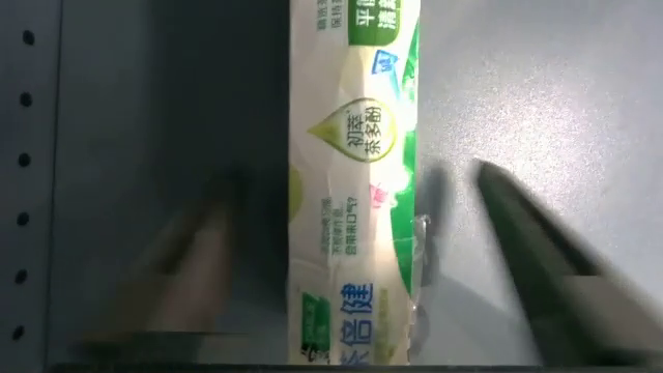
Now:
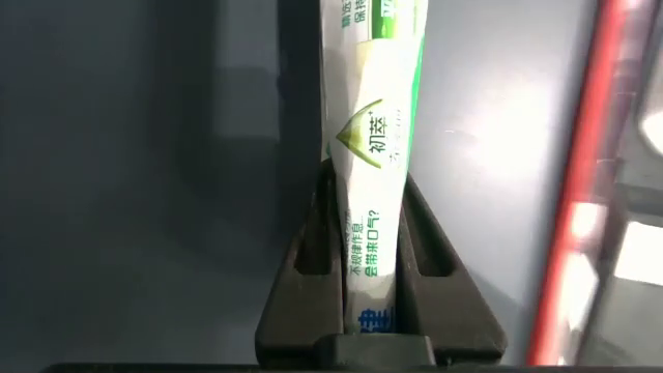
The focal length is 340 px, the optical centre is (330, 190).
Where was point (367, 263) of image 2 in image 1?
moved
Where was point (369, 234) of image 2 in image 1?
moved
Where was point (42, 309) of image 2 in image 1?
out of view
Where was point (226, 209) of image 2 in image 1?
hidden
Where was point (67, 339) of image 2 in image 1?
out of view
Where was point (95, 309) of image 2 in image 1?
out of view
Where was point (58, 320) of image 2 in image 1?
out of view
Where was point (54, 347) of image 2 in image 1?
out of view
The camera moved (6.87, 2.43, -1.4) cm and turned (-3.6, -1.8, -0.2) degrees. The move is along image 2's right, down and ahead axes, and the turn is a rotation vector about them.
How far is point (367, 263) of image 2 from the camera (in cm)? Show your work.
In image 1: it moved, so can't triangulate
Depth ~ 8.1 cm
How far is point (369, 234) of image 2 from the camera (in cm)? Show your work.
In image 1: it moved, so can't triangulate
Depth ~ 8.0 cm
